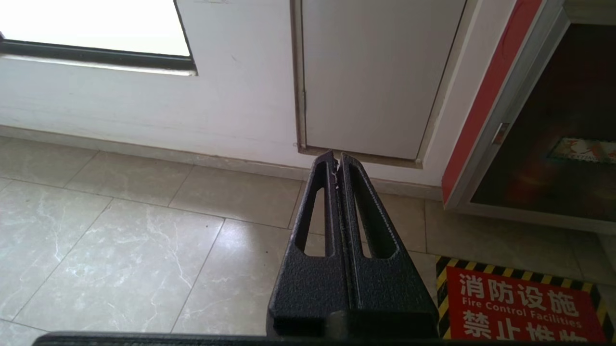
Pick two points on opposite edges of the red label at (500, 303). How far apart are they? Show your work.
Physical size ≈ 52.0 cm
Opposite edges: (449, 302), (592, 305)
Size in pixels = √((592 - 449)² + (305 - 302)²) = 143 px
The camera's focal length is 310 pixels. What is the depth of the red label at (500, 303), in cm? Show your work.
Distance from the camera = focal length · physical size / size in pixels = 310 · 52.0 / 143 = 112.7 cm
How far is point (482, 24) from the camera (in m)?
0.926
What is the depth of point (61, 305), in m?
1.164
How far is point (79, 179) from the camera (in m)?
1.566
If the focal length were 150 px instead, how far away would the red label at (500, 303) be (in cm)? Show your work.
Distance from the camera = focal length · physical size / size in pixels = 150 · 52.0 / 143 = 54.5 cm
